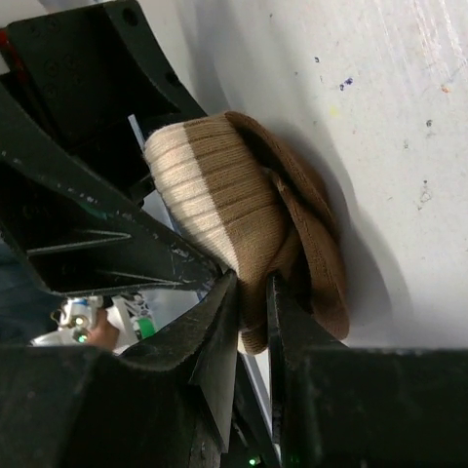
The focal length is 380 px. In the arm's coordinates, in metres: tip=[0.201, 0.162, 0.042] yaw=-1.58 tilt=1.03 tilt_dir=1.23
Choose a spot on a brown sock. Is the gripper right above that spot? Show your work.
Brown sock: pixel (250, 202)
Spot straight below the gripper: (322, 251)
Error right in the picture ≈ -0.006 m
Error up in the picture ≈ 0.030 m
Picture right, in the arm's axes = (cos(yaw), sin(yaw)) = (cos(-1.58), sin(-1.58)) = (-0.009, -1.000)
Picture up, in the arm's axes = (-sin(yaw), cos(yaw)) = (1.000, -0.009)
Move = error right * picture right + error up * picture up = -0.006 * (-0.009, -1.000) + 0.030 * (1.000, -0.009) = (0.030, 0.006) m
New position = tip + move = (0.201, 0.162) + (0.030, 0.006) = (0.231, 0.168) m
Length of the move = sqrt(0.030^2 + 0.006^2) = 0.031 m
Lined up (within 0.02 m)? 0.031 >= 0.02, so no
